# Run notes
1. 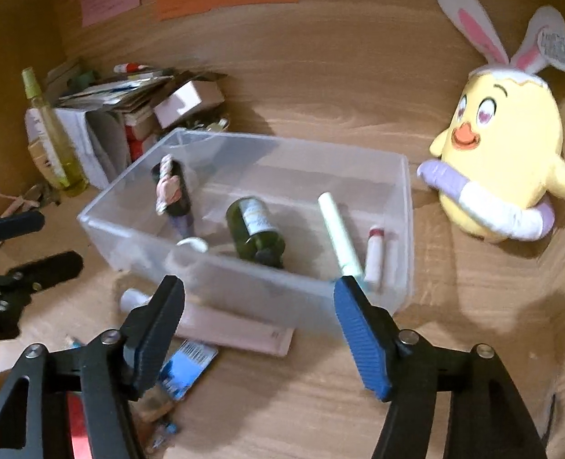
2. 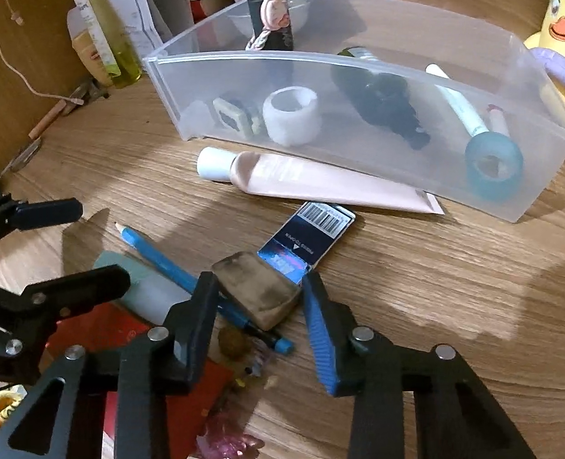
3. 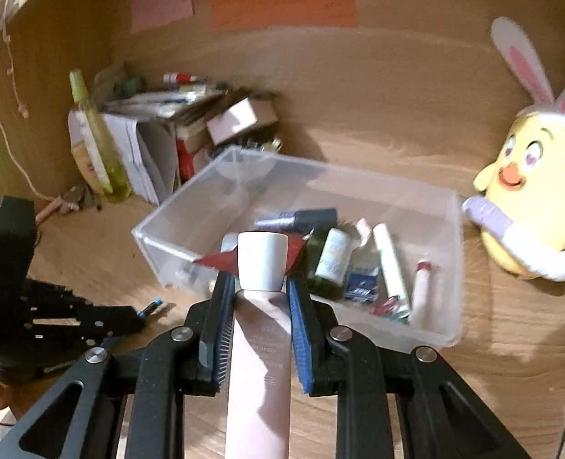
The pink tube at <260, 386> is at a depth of 9.4 centimeters.
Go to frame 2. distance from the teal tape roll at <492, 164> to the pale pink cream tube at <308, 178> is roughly 10.3 centimeters
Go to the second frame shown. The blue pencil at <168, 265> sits 14.3 centimeters from the camera.
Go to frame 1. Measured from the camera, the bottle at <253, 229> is 22.4 centimeters away.
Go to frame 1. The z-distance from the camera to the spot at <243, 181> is 32.5 centimeters.
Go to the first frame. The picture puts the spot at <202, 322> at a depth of 20.3 centimeters.
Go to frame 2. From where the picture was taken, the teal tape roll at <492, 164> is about 11.0 centimeters away.
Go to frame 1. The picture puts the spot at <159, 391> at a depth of 16.0 centimeters.
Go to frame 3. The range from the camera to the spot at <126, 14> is 33.7 centimeters.
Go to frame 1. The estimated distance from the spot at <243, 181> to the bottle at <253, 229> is 11.7 centimeters.
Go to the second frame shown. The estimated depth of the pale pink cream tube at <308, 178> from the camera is 15.5 centimeters.
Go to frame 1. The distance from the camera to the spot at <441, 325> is 19.9 centimeters.
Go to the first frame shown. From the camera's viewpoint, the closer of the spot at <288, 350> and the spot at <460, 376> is the spot at <460, 376>.
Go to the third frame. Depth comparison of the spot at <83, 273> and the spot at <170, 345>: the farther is the spot at <83, 273>.
